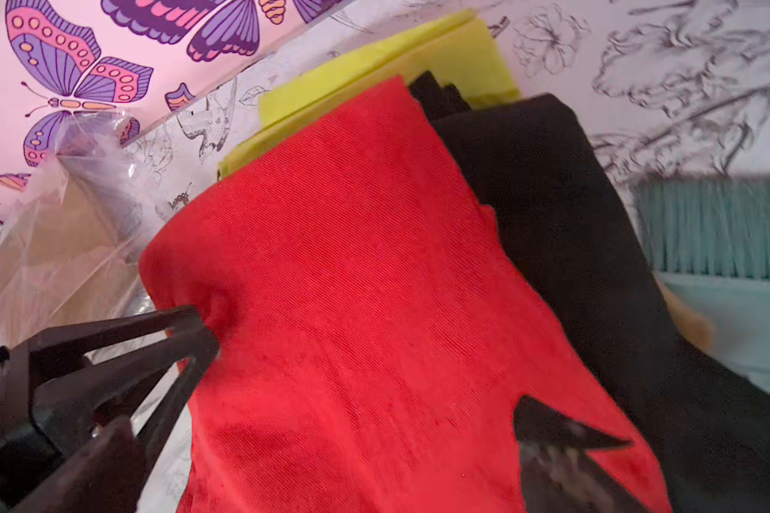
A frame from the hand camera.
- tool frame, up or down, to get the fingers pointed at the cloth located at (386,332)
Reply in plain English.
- For pointing at the cloth located at (386,332), the required vertical shift in the end effector's frame is down.
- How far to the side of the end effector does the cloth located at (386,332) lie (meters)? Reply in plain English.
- To be in line with the cloth located at (386,332), the fingertips should slide 0.028 meters right.
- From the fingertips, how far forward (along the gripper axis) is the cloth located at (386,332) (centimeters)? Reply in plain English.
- The approach depth from the fingertips to the cloth located at (386,332) is about 9.1 centimeters.
